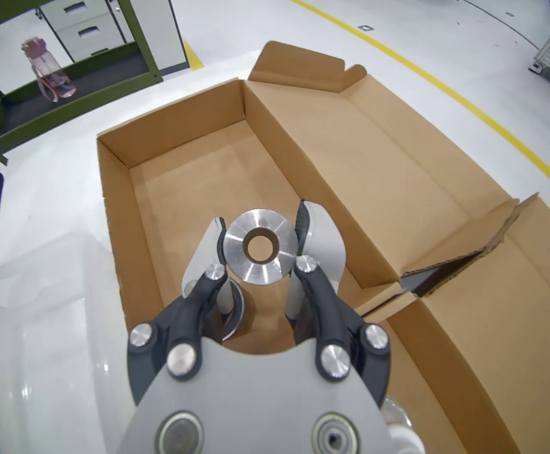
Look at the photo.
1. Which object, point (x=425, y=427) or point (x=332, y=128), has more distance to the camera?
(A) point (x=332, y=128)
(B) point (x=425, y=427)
A
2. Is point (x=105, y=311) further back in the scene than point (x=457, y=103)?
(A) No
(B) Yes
A
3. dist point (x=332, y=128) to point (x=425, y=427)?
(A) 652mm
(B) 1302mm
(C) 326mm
C
